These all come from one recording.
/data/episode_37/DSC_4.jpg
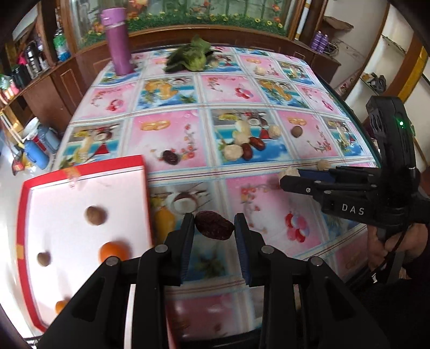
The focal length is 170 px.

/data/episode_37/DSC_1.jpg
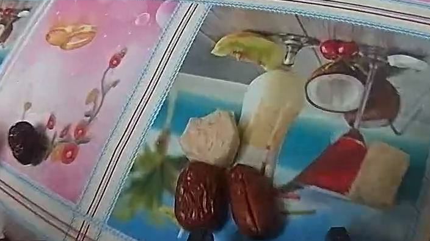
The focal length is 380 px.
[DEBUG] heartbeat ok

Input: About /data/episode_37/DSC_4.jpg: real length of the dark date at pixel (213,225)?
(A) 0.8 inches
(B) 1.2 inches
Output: B
